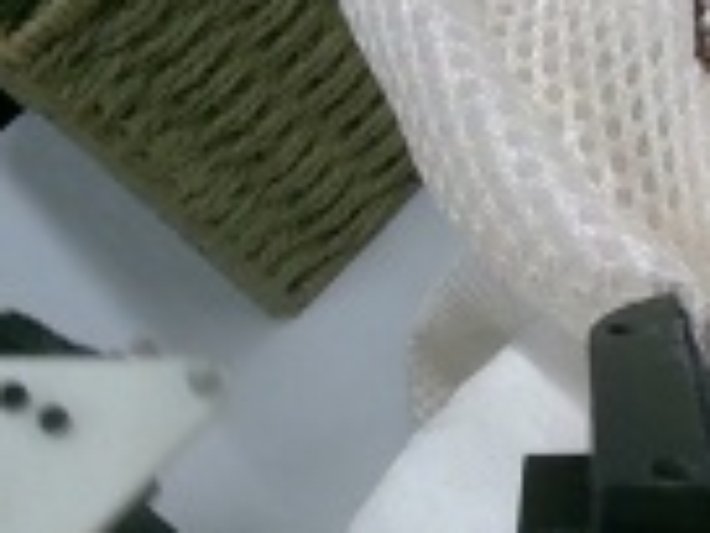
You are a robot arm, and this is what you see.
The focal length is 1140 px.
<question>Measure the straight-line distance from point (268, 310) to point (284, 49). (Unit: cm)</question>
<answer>Best guess: 8.4cm.</answer>
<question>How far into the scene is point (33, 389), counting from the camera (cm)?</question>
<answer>Looks like 18.9cm.</answer>
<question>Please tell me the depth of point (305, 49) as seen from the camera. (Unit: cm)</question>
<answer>It's 34.4cm away.</answer>
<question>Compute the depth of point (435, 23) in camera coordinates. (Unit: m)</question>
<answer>That's 0.154m.</answer>
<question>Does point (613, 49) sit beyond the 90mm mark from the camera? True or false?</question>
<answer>True.</answer>
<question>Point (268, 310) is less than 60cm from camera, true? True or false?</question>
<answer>True.</answer>
